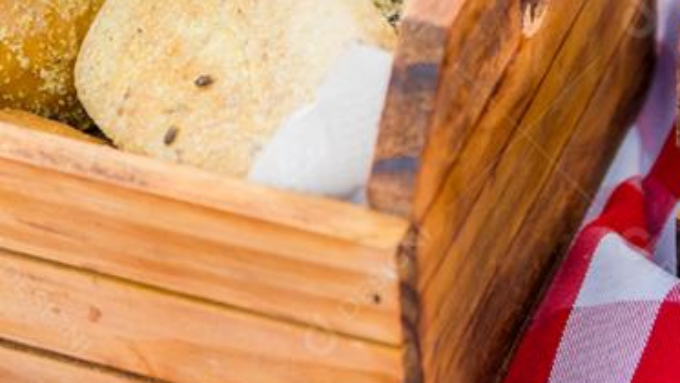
The estimated depth of the white bread roll at (237, 62) from the camera is 81.5 centimetres.
Point (323, 228) sits 77.1 centimetres from the camera.
From where the picture was taken, the wooden crate slat at (33, 196) is about 80.3 centimetres away.
The direct distance between the wooden crate slat at (33, 196) and the white bread roll at (237, 62) works out to 5.6 centimetres.
The estimated depth of point (30, 46) from the camera is 85.8 centimetres.
From where the picture was taken, point (281, 84) is about 80.6 centimetres away.
From the lens, point (471, 22) is about 79.2 centimetres away.
